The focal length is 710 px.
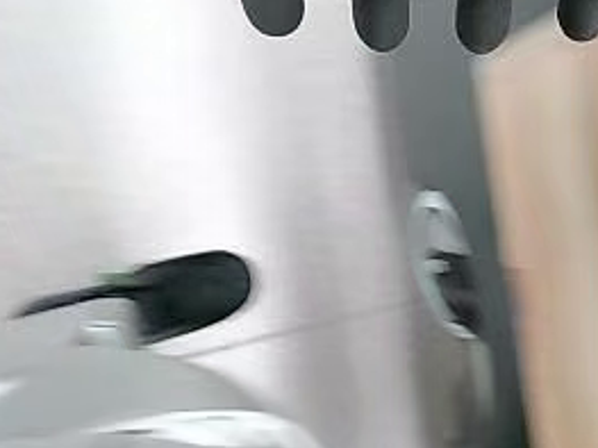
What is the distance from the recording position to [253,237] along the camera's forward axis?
0.844 meters

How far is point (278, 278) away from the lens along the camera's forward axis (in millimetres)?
856

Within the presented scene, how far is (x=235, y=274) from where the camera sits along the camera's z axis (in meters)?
0.620

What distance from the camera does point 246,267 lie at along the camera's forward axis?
0.628 metres
